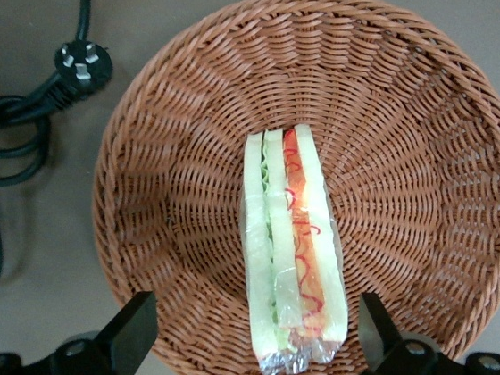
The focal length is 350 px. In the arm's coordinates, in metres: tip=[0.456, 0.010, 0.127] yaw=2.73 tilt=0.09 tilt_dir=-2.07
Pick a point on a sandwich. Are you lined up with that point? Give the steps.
Sandwich: pixel (293, 246)
Spot straight below the gripper: (262, 284)
Gap right in the image ≈ 0.017 m
Gap up in the image ≈ 0.016 m
Image right, in the arm's axes = (cos(yaw), sin(yaw)) = (cos(2.73), sin(2.73)) = (-0.916, 0.400)
Image up, in the arm's axes = (-sin(yaw), cos(yaw)) = (-0.400, -0.916)
Move = gap right × image right + gap up × image up = 0.017 × (-0.916, 0.400) + 0.016 × (-0.400, -0.916) = (-0.022, -0.008) m
Target = tip + move = (0.456, 0.010) + (-0.022, -0.008) = (0.434, 0.002) m
Length of the move = √((-0.022)² + (-0.008)²) = 0.023 m
Lined up (within 0.02 m)? 0.023 ≥ 0.02, so no
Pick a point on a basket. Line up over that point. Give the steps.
Basket: pixel (427, 148)
Spot straight below the gripper: (262, 284)
Gap right in the image ≈ 0.125 m
Gap up in the image ≈ 0.073 m
Image right, in the arm's axes = (cos(yaw), sin(yaw)) = (cos(2.73), sin(2.73)) = (-0.916, 0.400)
Image up, in the arm's axes = (-sin(yaw), cos(yaw)) = (-0.400, -0.916)
Move = gap right × image right + gap up × image up = 0.125 × (-0.916, 0.400) + 0.073 × (-0.400, -0.916) = (-0.144, -0.017) m
Target = tip + move = (0.456, 0.010) + (-0.144, -0.017) = (0.312, -0.007) m
Length of the move = √((-0.144)² + (-0.017)²) = 0.145 m
Lined up before moving (within 0.02 m)? 0.145 ≥ 0.02, so no
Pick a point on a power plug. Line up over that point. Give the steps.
Power plug: pixel (83, 64)
Spot straight below the gripper: (262, 284)
Gap right in the image ≈ -0.128 m
Gap up in the image ≈ 0.133 m
Image right, in the arm's axes = (cos(yaw), sin(yaw)) = (cos(2.73), sin(2.73)) = (-0.916, 0.400)
Image up, in the arm's axes = (-sin(yaw), cos(yaw)) = (-0.400, -0.916)
Move = gap right × image right + gap up × image up = -0.128 × (-0.916, 0.400) + 0.133 × (-0.400, -0.916) = (0.064, -0.173) m
Target = tip + move = (0.456, 0.010) + (0.064, -0.173) = (0.520, -0.163) m
Length of the move = √(0.064² + (-0.173)²) = 0.184 m
Lined up before moving (within 0.02 m)? 0.184 ≥ 0.02, so no
